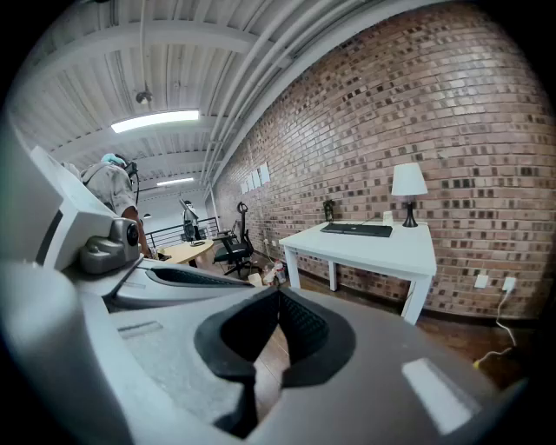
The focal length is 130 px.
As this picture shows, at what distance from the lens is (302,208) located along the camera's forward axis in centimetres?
147.0

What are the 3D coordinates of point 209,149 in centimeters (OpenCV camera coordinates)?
(-163.1, -170.1, 268.2)

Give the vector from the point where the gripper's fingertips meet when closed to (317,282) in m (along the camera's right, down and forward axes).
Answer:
(0.497, 0.730, 1.410)

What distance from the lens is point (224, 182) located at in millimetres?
3906

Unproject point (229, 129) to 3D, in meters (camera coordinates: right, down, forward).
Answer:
(-0.909, -1.711, 2.077)

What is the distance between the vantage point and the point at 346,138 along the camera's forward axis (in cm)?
89.1

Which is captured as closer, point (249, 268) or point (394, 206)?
point (394, 206)

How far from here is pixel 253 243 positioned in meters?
2.944

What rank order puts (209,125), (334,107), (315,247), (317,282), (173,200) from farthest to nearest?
(173,200), (209,125), (317,282), (334,107), (315,247)

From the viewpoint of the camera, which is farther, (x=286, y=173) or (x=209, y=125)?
(x=209, y=125)

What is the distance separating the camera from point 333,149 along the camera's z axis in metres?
1.012

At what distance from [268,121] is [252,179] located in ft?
3.390

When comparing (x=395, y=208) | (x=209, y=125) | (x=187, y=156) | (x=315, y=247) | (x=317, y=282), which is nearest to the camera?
(x=315, y=247)

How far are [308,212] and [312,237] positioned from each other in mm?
639

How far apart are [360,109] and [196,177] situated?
18.128 feet

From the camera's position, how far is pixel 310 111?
1.062 metres

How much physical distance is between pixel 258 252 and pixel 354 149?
2522mm

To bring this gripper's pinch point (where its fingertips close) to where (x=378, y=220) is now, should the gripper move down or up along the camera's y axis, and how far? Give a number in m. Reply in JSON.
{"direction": "up", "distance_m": 0.055}

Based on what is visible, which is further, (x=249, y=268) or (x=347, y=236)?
(x=249, y=268)

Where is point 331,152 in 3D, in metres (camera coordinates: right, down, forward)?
(0.465, -0.598, 1.031)

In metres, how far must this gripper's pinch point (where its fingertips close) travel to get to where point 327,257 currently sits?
0.575

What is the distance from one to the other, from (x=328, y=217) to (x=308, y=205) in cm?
32.7

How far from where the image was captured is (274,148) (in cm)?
162.1

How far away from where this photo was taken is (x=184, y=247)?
1.269 meters

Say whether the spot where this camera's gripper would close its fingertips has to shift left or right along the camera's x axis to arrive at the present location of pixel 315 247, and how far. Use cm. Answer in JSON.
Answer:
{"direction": "right", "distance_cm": 19.9}

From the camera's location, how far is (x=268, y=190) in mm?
1981

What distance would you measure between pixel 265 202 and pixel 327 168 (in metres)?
1.207
